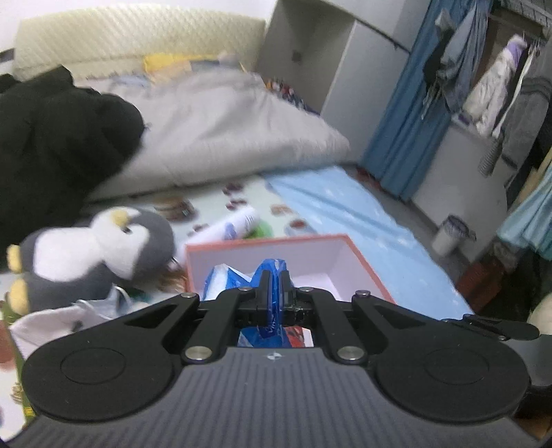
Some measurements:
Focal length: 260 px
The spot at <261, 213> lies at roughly 2.2 ft from the camera.
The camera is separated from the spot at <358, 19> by 4.4 ft.
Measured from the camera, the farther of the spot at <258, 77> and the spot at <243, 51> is the spot at <243, 51>.
